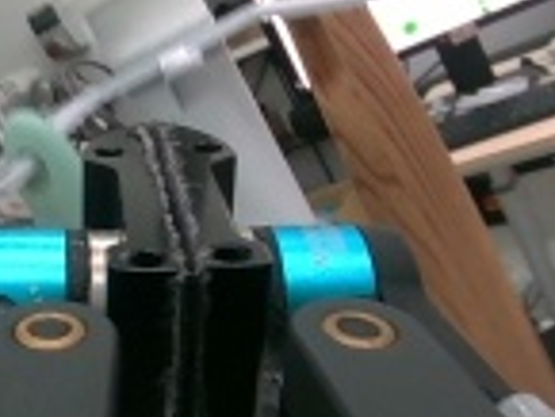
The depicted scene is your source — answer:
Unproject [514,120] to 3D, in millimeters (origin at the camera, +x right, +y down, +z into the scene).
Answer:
(381, -151, 1528)

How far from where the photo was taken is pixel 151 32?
132 millimetres

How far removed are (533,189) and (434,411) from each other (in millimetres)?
1936

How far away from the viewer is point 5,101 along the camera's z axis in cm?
310.5

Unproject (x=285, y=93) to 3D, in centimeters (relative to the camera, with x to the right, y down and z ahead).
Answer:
(1.6, -44.2, 328.0)

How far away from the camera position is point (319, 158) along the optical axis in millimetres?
3238

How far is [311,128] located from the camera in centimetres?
309.5

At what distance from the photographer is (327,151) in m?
3.220

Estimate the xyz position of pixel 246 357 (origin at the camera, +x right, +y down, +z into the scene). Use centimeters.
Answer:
(-0.3, 1.5, 8.6)

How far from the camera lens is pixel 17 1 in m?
3.368

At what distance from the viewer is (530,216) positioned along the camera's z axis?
73.35 inches

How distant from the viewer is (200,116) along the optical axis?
12.8 centimetres

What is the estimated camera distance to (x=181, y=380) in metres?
0.087
